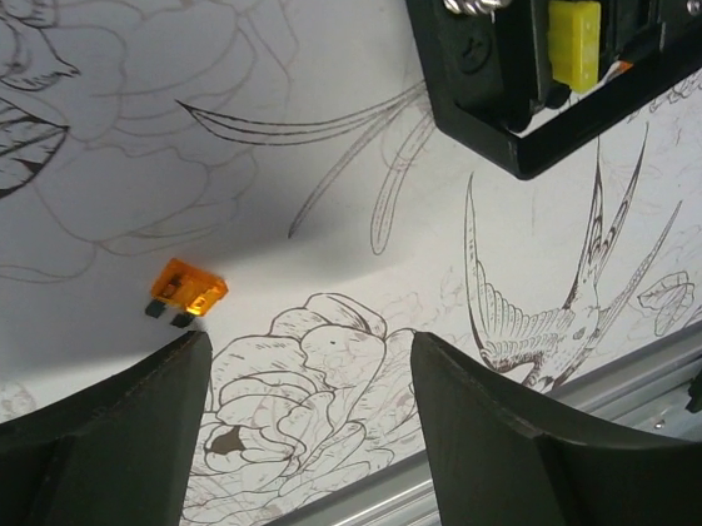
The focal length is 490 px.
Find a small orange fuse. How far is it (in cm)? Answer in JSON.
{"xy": [184, 288], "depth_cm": 13.7}
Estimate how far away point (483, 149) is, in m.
0.12
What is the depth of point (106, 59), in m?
0.10
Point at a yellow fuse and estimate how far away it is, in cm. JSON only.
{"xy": [574, 29], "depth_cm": 10.2}
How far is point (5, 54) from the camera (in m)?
0.09
